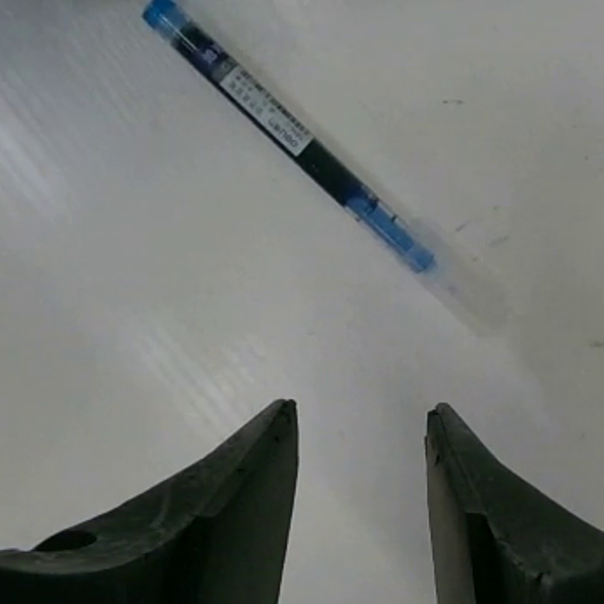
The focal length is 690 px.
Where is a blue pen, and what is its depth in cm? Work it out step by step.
Position in the image: (163, 16)
Edge pixels: (150, 3), (432, 270)
Size in the image = √((432 - 150)² + (270 - 3)²) = 388 px
Real size ≈ 11.4 cm
Distance from the camera = focal length × real size / size in the image = 690 × 11.4 / 388 = 20.3 cm
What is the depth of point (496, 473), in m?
0.101
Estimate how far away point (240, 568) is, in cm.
9.7
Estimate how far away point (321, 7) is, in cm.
19.6
